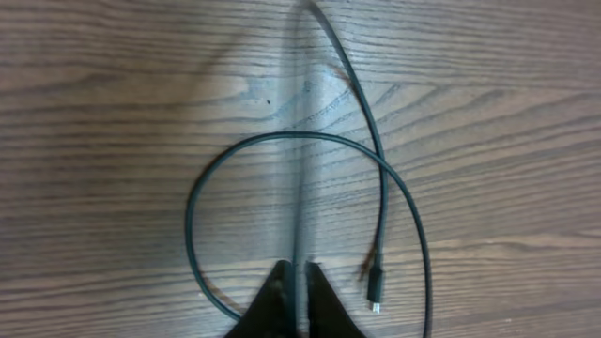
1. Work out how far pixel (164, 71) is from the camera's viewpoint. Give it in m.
0.177 metres.
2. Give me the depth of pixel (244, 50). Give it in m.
0.183 metres.
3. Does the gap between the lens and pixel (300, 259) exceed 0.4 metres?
No.
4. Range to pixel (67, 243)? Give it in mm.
186 millimetres.
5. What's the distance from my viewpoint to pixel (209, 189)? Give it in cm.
19.7 centimetres.
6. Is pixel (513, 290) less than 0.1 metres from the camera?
No.
